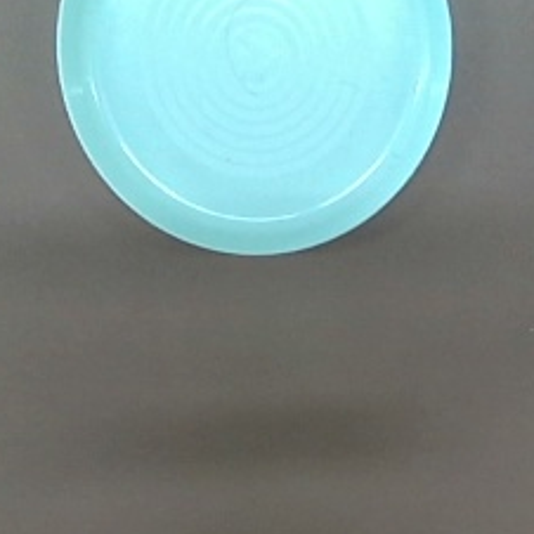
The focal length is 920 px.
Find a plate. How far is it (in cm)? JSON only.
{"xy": [254, 22], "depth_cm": 43.3}
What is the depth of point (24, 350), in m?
0.492
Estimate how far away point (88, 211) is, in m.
0.466
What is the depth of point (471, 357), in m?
0.495
